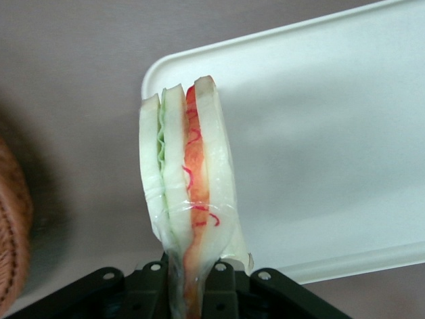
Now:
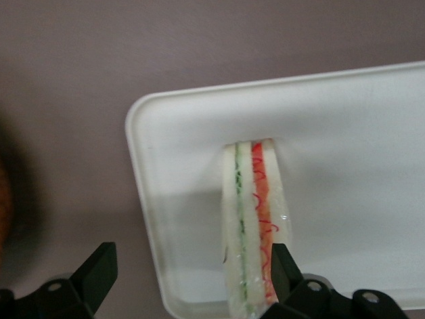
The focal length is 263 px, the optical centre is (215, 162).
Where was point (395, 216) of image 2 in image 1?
out of view
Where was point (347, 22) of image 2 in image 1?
out of view
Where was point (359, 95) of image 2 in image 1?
[392, 30]
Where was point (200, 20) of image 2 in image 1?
out of view
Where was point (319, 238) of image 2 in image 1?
[357, 193]
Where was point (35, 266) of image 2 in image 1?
[64, 259]
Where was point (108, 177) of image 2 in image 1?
[128, 156]
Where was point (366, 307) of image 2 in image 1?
on the gripper
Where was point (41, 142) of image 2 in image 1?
[52, 127]
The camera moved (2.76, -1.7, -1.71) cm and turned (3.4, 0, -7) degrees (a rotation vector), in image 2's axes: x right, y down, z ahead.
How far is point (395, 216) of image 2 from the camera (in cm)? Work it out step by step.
In image 1: out of view, so can't triangulate
Estimated depth ~ 27.5 cm
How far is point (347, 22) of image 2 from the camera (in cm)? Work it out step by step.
In image 1: out of view, so can't triangulate
Estimated depth ~ 22.7 cm
